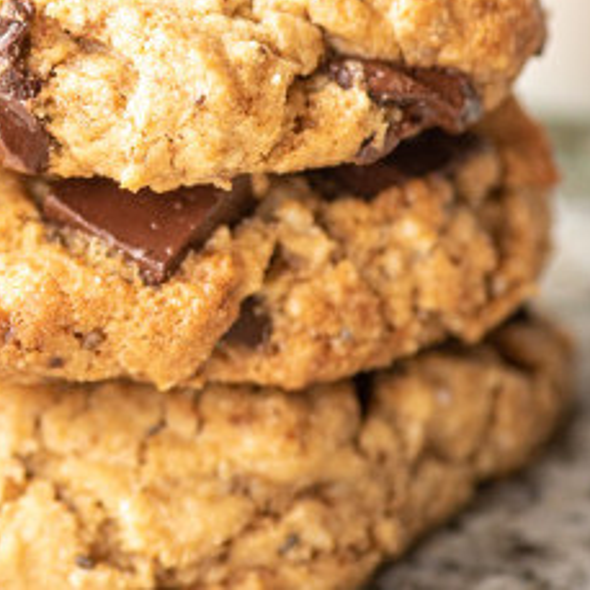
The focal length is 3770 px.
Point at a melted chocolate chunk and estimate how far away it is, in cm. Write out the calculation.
Position in the image: (145, 217)
Edges: (42, 212), (238, 220)
Size in pixels = sqrt((238 - 42)^2 + (220 - 212)^2) = 196 px
Actual size: about 1.5 cm
Depth = focal length * actual size / size in pixels = 3770 * 1.5 / 196 = 28.9 cm
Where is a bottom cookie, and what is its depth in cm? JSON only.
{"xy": [76, 447], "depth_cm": 30.8}
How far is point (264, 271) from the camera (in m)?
0.30
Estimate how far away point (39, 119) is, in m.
0.29
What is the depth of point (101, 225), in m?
0.30
